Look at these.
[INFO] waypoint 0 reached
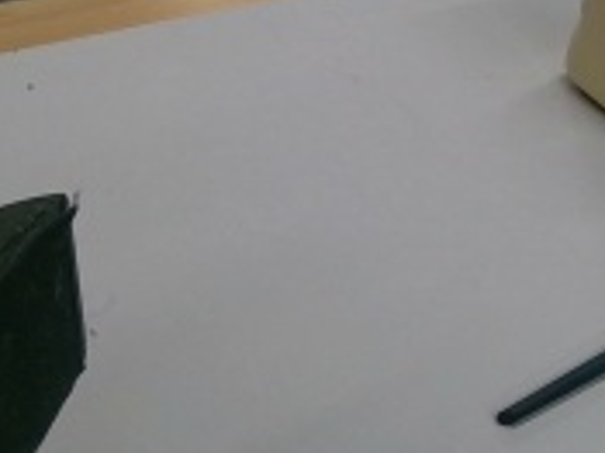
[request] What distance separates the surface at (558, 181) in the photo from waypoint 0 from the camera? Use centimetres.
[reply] 33.6 cm
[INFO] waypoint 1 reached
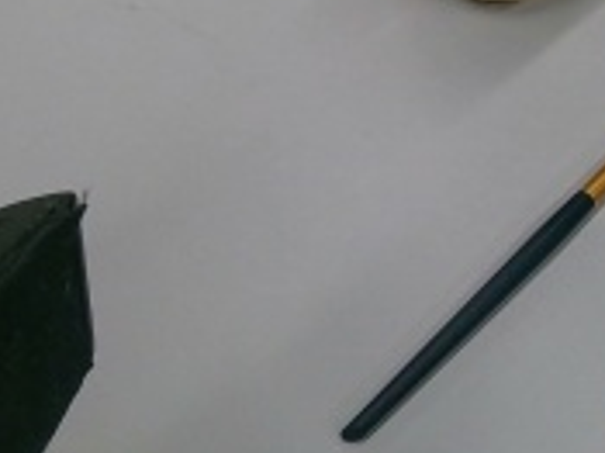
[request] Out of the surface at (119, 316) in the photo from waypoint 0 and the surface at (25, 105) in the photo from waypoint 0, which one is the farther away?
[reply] the surface at (25, 105) in the photo from waypoint 0
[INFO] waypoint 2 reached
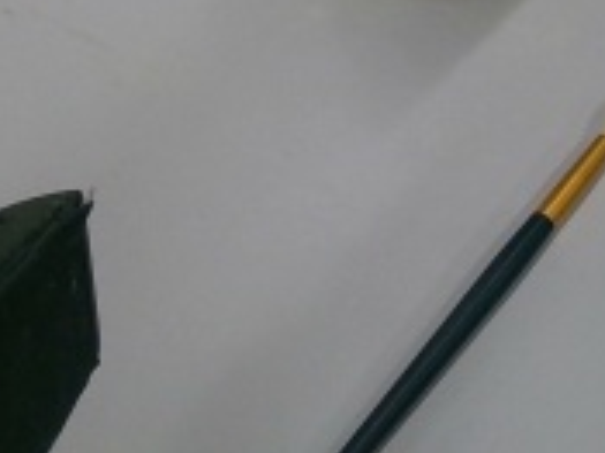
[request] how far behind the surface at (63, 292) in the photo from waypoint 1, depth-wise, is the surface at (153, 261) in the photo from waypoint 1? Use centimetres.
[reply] 15.3 cm
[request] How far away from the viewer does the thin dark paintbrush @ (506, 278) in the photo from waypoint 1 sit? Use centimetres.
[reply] 22.6 cm
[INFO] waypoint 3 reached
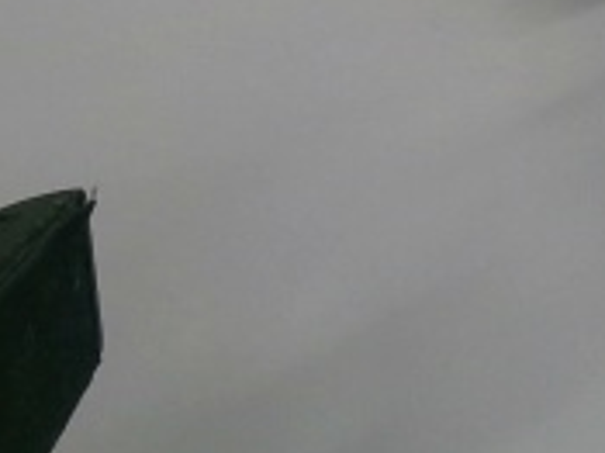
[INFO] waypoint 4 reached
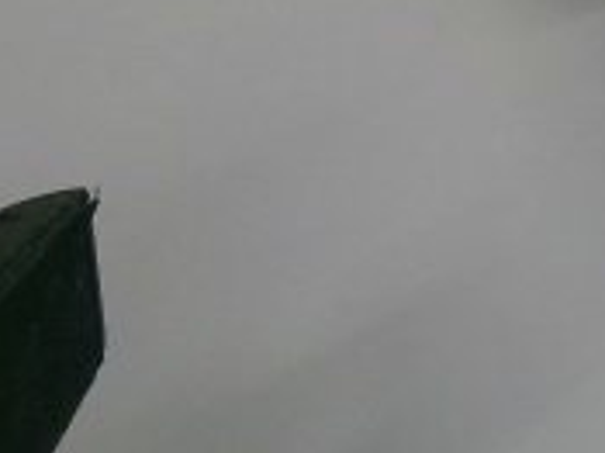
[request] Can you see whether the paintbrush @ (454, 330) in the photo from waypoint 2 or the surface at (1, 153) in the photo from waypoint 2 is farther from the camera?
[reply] the surface at (1, 153) in the photo from waypoint 2
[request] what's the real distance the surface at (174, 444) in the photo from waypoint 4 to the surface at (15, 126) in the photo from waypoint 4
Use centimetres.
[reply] 11.0 cm
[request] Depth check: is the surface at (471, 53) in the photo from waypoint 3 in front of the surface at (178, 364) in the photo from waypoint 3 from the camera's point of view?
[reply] no
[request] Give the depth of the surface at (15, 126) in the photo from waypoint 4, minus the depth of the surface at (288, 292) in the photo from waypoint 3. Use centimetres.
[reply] 3.3 cm
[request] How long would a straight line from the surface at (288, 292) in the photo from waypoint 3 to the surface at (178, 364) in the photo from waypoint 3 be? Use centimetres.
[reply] 3.3 cm
